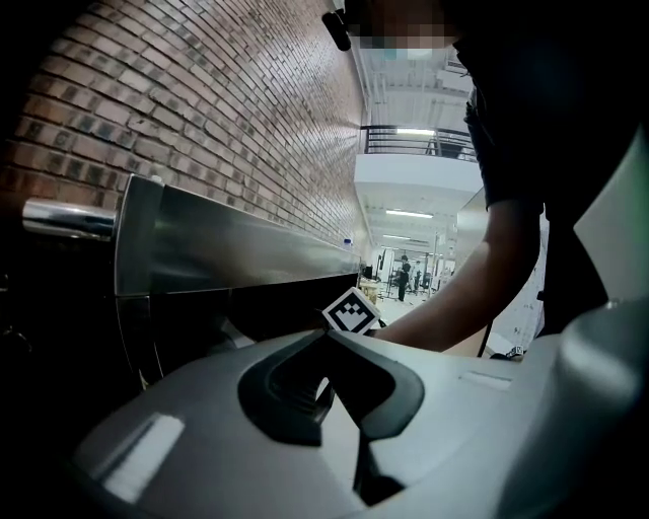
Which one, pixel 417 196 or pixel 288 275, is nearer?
pixel 288 275

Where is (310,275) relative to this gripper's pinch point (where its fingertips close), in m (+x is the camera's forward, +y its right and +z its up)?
(0.176, -0.035, 0.021)

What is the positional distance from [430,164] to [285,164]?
2.679 meters

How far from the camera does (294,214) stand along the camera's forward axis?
1063 mm

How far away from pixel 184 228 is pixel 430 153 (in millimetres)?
3807

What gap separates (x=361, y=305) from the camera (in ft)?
0.700

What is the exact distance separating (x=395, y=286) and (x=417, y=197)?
282.2 cm

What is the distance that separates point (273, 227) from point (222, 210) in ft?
0.224

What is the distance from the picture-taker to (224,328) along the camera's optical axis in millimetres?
370

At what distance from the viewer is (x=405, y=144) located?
8.250ft

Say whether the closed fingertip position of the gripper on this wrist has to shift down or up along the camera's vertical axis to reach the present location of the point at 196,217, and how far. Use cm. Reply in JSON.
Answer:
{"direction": "up", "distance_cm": 8.5}

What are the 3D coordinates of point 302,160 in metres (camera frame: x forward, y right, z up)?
(1.041, -0.168, 0.740)

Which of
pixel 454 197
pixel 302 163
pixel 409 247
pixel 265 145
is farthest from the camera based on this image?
pixel 409 247

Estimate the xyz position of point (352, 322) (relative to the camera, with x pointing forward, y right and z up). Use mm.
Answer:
(203, 38, -91)

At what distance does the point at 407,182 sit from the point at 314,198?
6.397ft

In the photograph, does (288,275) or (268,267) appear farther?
(288,275)

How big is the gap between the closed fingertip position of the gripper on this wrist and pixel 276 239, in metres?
0.129

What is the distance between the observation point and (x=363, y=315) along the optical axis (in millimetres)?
205

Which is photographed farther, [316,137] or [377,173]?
[377,173]

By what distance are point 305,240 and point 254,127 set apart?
30.33 inches

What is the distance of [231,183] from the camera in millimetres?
564

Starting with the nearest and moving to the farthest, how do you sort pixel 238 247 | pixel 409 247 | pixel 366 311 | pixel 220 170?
pixel 238 247 < pixel 366 311 < pixel 220 170 < pixel 409 247

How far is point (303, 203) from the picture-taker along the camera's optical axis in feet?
3.813

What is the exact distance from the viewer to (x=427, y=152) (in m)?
2.379

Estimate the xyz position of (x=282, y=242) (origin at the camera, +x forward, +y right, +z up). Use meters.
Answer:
(0.198, -0.056, 0.020)

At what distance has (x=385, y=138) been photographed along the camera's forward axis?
103.84 inches

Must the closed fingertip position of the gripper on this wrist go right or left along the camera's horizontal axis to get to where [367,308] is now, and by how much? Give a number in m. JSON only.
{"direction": "right", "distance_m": 0.053}
